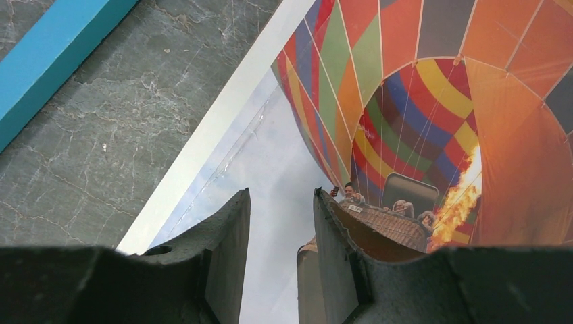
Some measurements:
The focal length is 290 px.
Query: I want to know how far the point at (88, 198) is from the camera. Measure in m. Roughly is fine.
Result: 0.19 metres.
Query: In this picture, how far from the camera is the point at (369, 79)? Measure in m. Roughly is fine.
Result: 0.20 metres.
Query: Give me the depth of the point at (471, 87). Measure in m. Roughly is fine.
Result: 0.20 metres.
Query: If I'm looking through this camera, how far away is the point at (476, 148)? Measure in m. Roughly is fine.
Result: 0.21 metres.
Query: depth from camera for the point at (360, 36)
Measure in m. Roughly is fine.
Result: 0.19 metres.
